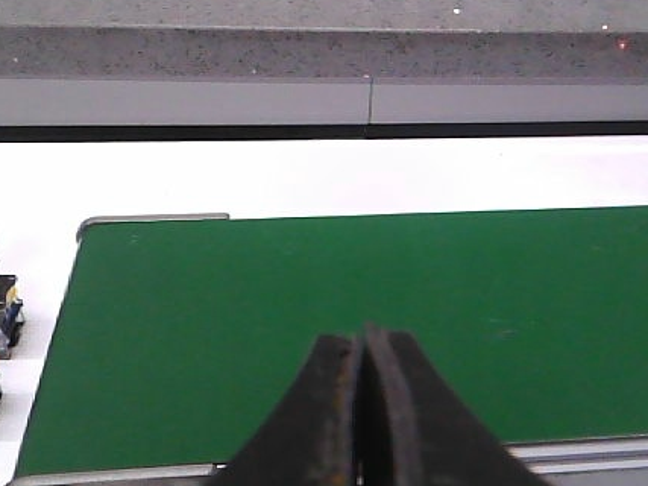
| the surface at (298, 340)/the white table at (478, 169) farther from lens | the white table at (478, 169) |
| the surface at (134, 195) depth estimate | 53 centimetres |
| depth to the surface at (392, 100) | 58 centimetres |
